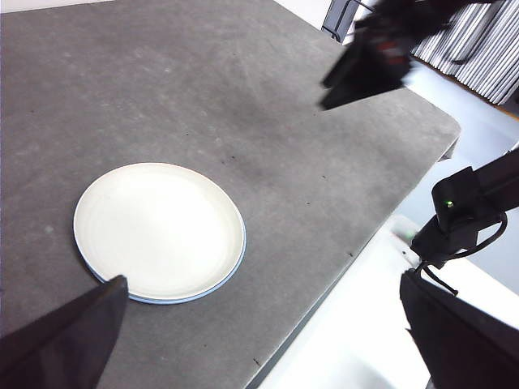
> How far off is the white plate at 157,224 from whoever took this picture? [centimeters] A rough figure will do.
48
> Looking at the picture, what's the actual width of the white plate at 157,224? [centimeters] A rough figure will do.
21
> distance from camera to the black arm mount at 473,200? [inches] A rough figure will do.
19
